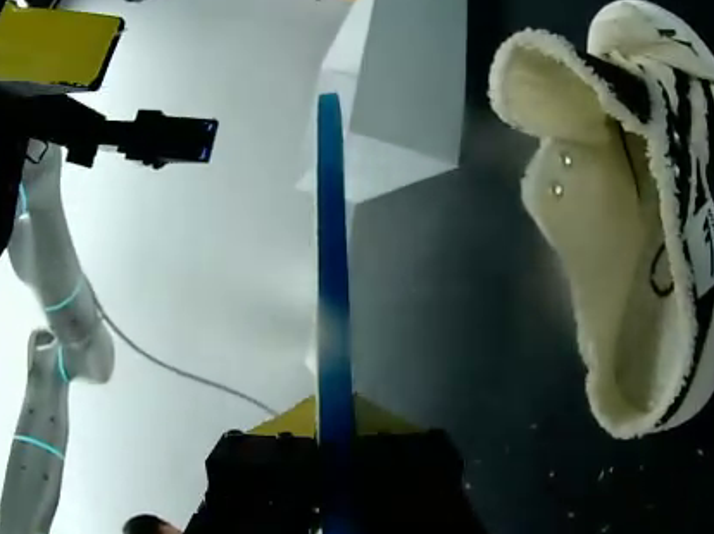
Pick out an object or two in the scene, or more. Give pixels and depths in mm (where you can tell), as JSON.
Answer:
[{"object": "white fleece-lined shoe", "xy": [647, 205], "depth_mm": 167}, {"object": "insole", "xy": [331, 291]}]

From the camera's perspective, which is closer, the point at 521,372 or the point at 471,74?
the point at 521,372

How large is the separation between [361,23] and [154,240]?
1.31m

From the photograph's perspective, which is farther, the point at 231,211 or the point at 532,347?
the point at 231,211

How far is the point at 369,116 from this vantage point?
37.8 cm

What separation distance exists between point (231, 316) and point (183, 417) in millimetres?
555

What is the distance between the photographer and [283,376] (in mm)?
1609

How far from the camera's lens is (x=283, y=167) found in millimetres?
1593

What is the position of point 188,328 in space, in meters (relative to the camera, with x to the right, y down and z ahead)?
(-0.742, 0.272, 1.484)

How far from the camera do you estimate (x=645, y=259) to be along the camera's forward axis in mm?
166

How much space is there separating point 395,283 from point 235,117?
1363 mm

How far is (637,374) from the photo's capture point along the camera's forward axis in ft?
0.52

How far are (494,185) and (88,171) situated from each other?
1.72 metres

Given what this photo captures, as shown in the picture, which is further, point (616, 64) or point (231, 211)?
point (231, 211)

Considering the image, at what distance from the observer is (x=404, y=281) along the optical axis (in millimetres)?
505

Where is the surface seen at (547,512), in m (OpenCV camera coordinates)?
(0.141, 0.177, 0.194)

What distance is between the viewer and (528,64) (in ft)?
0.42

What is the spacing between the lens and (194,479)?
1.47 meters
